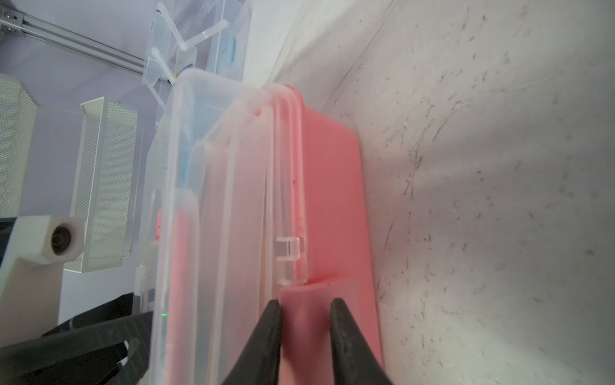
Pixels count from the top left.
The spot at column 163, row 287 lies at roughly 98mm from the camera.
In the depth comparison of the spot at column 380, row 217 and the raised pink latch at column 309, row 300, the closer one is the raised pink latch at column 309, row 300.
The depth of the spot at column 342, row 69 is 198mm.
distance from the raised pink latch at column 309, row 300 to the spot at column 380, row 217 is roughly 88mm
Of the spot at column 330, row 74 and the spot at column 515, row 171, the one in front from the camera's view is the spot at column 515, row 171.
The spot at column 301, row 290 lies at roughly 91mm from the camera.
